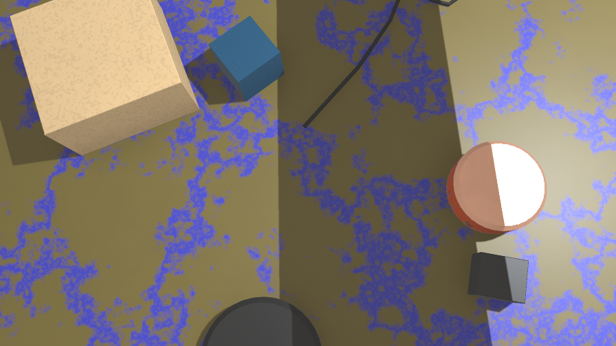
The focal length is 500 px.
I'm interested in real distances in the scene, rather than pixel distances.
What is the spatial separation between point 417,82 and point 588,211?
0.208 metres

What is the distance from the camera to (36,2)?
550mm

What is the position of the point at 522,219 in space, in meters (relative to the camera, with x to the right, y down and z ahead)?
(0.192, 0.042, 0.446)

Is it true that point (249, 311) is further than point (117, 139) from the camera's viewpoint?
No

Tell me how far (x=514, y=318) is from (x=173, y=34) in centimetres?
44.7

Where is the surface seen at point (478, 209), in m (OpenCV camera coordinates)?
(0.154, 0.033, 0.449)

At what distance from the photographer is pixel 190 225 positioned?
1.603ft

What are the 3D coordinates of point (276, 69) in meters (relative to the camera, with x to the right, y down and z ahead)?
(-0.032, -0.104, 0.501)

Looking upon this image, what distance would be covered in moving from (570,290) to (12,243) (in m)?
0.540

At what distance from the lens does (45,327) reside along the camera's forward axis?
471mm

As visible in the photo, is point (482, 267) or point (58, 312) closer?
point (482, 267)

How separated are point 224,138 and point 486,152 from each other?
25.6 centimetres

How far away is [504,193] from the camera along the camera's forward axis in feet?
1.481

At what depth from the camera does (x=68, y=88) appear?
17.64 inches

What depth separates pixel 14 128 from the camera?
51.7 cm

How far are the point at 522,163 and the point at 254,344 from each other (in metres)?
0.294

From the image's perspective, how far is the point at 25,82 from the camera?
529 mm

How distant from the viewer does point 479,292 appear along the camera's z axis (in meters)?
0.438

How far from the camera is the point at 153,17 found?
1.515ft

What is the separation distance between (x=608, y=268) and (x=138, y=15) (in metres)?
0.500
